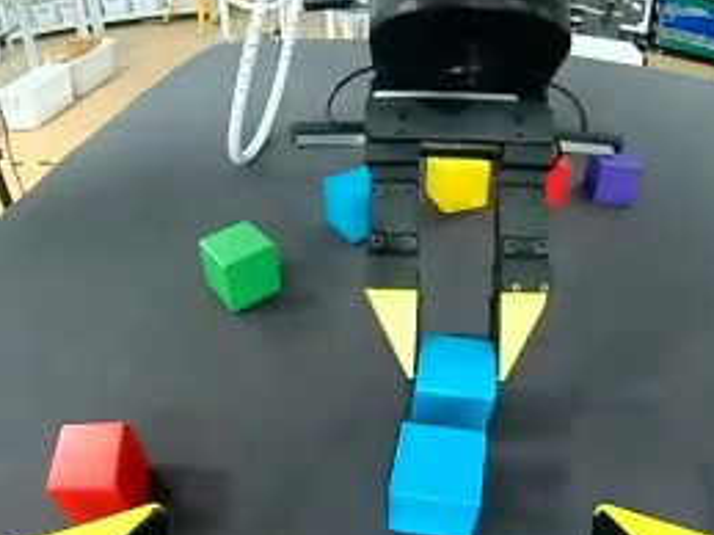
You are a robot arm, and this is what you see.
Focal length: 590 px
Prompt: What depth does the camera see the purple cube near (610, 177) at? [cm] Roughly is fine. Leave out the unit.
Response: 36

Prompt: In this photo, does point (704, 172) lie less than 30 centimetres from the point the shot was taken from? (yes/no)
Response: no

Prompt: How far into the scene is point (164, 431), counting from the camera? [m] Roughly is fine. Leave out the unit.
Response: 0.23

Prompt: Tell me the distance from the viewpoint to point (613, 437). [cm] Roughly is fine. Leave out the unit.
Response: 22

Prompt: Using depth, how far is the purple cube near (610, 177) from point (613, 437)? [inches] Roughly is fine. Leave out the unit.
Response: 8

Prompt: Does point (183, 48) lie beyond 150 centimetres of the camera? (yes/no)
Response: yes

